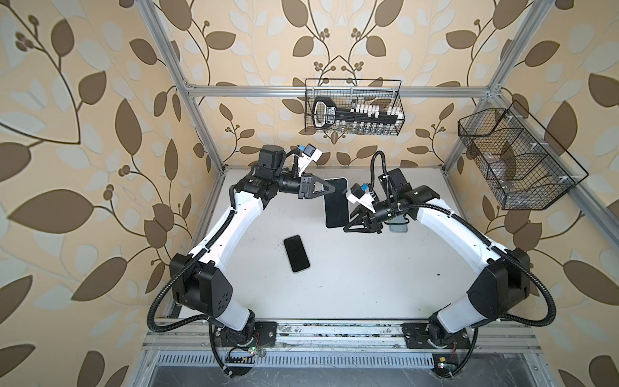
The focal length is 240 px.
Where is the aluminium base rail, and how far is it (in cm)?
(373, 336), 75.9 cm
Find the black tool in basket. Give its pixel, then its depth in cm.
(326, 113), 84.7 cm
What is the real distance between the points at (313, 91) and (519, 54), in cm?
71.7
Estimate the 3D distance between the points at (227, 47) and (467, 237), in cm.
93.4
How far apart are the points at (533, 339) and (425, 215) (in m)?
0.630
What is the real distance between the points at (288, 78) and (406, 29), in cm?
43.9
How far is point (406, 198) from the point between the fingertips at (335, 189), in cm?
19.1
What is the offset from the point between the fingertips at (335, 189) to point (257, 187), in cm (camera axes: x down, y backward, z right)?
-0.4, 10.8, -19.0
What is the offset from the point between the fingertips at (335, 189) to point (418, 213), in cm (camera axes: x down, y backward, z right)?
5.8, 10.1, 19.3
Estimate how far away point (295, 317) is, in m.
0.794
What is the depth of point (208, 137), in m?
1.110
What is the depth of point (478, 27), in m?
0.778
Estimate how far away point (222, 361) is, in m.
0.716
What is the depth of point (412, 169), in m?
1.236
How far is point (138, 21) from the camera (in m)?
0.741
